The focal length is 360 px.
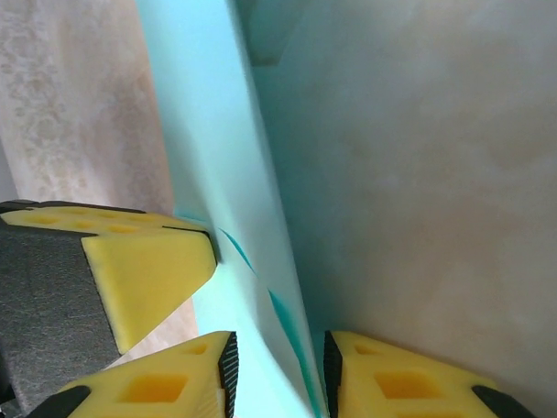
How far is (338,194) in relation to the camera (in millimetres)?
84

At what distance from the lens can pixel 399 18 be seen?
63 mm

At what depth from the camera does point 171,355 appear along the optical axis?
0.08m

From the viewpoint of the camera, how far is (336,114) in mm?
79

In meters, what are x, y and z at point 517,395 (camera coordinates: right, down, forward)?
(0.044, 0.035, 0.066)

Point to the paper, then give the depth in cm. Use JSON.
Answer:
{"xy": [215, 153], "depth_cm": 11.1}

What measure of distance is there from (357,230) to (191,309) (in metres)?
0.11

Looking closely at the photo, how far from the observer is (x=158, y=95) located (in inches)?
5.21

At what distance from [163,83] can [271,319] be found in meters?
0.09

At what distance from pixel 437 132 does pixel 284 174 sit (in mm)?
42

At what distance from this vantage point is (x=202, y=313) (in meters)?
0.15

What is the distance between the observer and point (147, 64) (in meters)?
0.13

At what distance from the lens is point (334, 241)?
0.09m

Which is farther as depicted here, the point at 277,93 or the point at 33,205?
the point at 33,205

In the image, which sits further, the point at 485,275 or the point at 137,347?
the point at 137,347

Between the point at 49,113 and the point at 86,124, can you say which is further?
the point at 49,113

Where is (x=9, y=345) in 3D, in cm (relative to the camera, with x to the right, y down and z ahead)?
(-7.4, 3.7, 9.8)

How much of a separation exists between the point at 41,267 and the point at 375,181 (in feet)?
0.29
